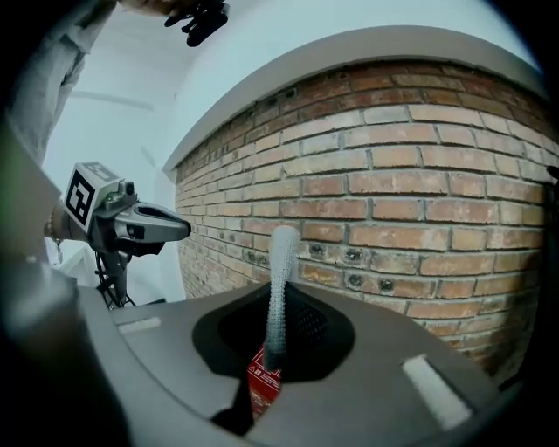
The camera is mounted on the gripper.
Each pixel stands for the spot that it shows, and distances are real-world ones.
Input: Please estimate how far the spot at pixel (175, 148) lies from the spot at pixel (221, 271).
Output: 0.804m
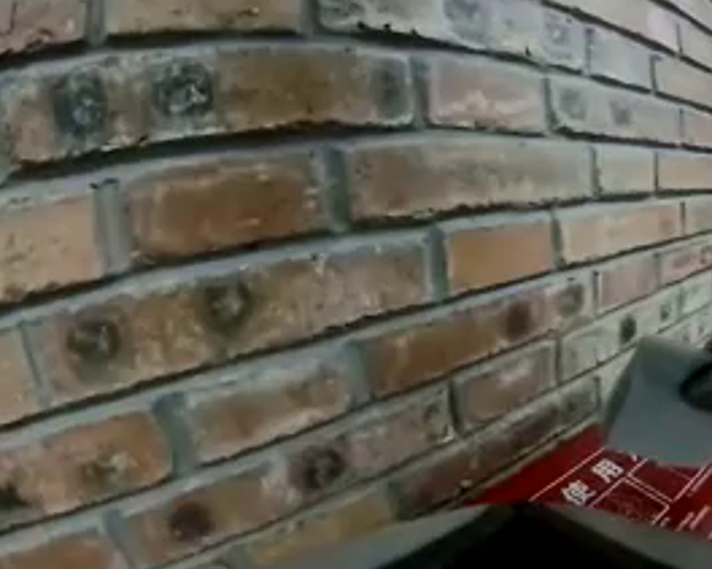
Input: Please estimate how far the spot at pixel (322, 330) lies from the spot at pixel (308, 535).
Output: 0.153m
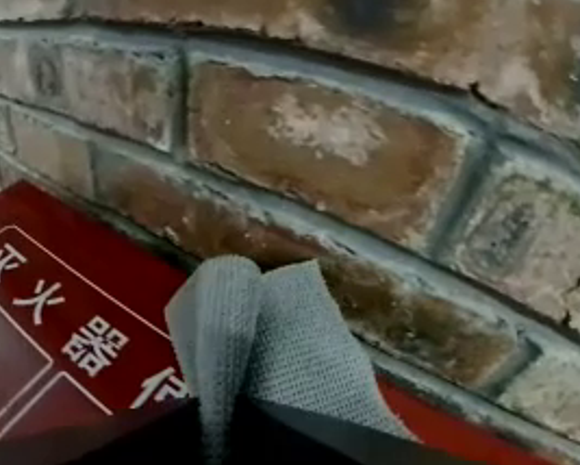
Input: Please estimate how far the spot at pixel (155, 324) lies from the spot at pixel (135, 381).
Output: 0.026m
